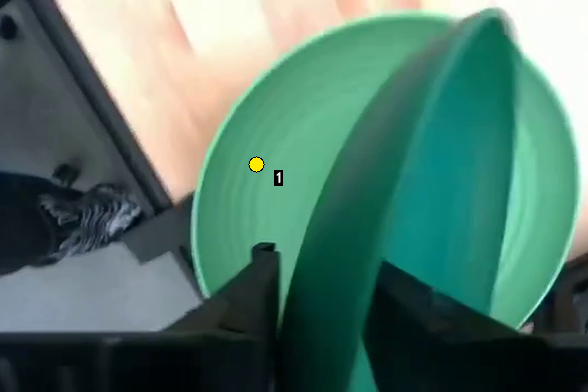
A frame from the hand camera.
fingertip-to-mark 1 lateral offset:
left 30 mm
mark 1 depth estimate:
221 mm
